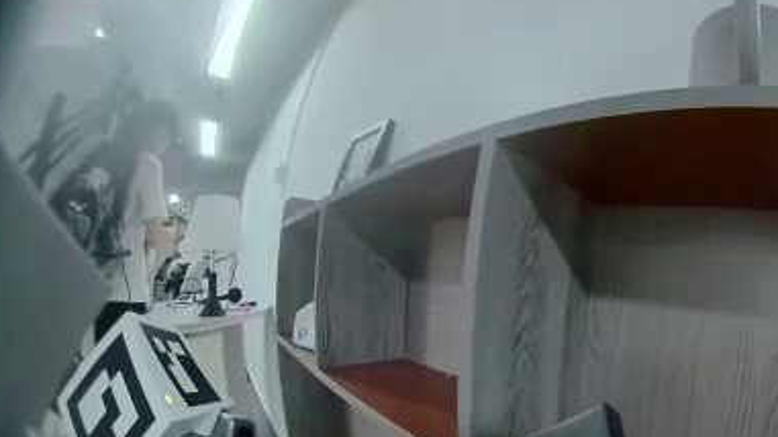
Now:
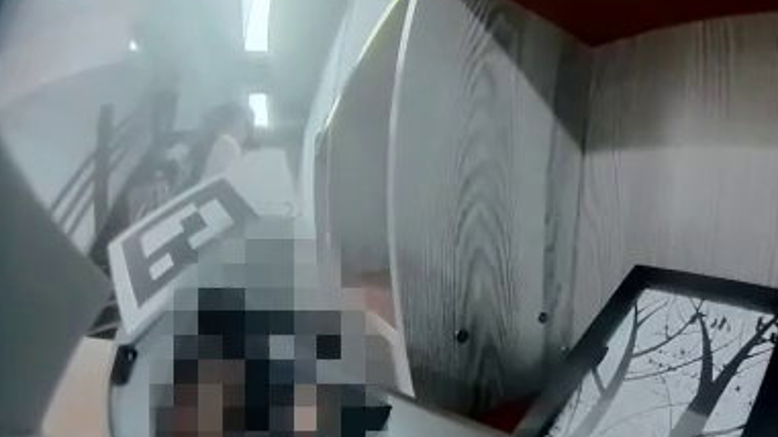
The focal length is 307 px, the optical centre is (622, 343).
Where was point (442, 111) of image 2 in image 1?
[501, 280]
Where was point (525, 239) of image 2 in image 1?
[548, 371]
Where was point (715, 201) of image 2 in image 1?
[694, 348]
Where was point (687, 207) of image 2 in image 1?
[673, 350]
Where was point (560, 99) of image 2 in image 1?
[574, 253]
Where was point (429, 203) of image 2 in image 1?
[491, 357]
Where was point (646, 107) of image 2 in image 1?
[642, 268]
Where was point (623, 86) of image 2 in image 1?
[623, 246]
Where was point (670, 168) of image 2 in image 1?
[661, 320]
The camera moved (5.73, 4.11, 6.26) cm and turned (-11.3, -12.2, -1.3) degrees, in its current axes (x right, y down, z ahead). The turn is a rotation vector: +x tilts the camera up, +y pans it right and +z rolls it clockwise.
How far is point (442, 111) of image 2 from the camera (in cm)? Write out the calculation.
Match in image 1: (501, 280)
Lens distortion: too large to triangulate
Depth ≈ 12.2 cm
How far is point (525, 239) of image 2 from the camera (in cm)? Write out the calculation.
Match in image 1: (548, 371)
Lens distortion: small
Without the rotation = (548, 371) rotated by (11.3, 12.2, 1.3) degrees = (615, 309)
Shift in x = 615 - 525 = 90 px
Pixels from centre = 615 - 622 = -7 px
Depth = (focal length × move right - pixels from centre × move ahead) / shift = (307 × 5.73 - (-7) × 6.26) / 90 = (1759.11 - (-43.82)) / 90 = 1802.93 / 90 = 20.0 cm
